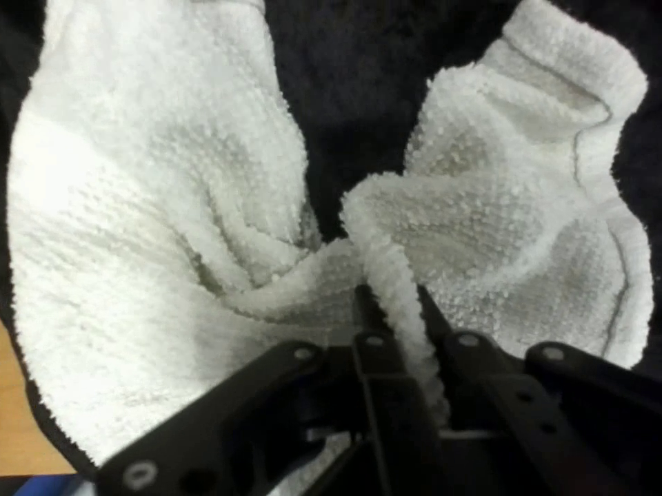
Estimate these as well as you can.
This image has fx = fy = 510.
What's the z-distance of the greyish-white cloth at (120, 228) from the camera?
Around 15.2 cm.
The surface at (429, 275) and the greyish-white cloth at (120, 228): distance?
Around 9.5 cm.
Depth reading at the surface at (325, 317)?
Around 15.9 cm.
